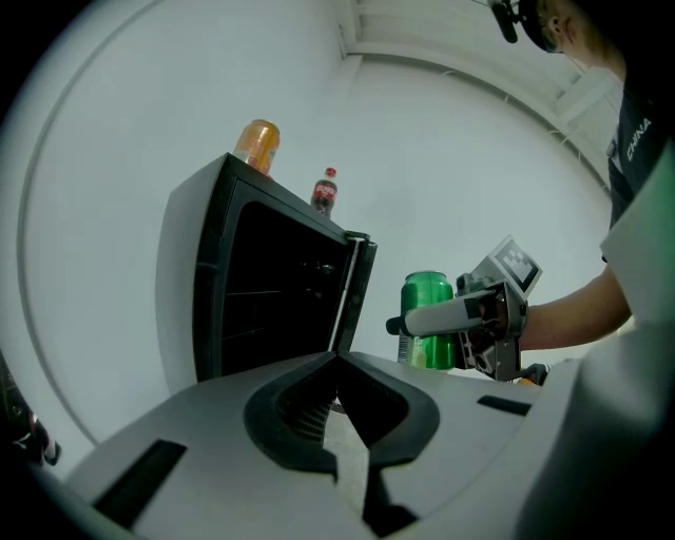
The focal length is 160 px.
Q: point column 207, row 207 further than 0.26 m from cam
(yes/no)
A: no
